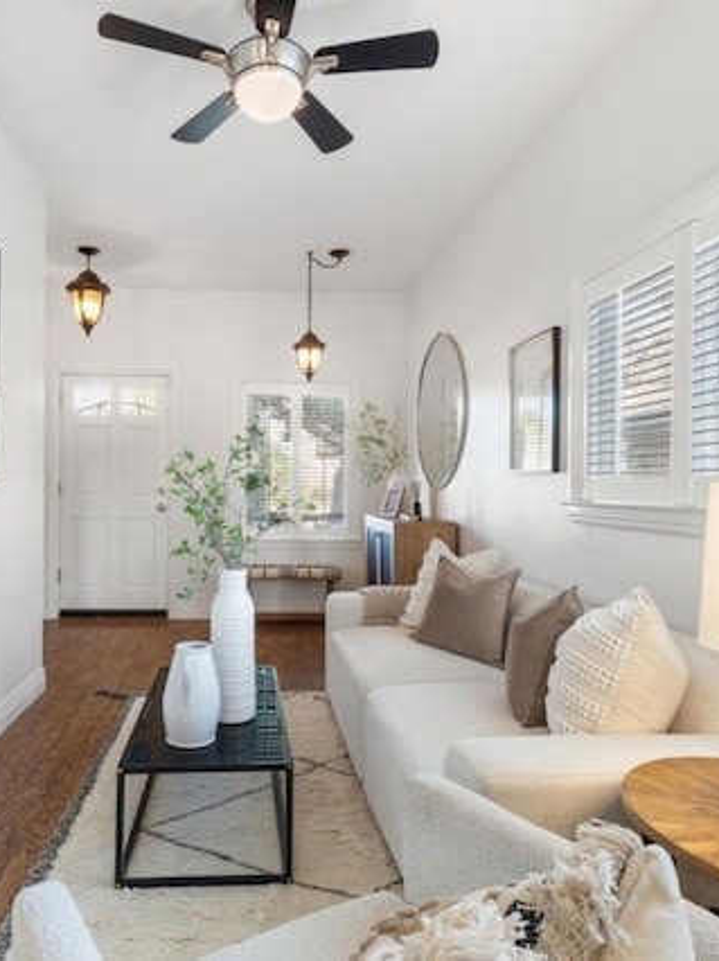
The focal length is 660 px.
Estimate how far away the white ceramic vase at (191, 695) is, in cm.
202.0
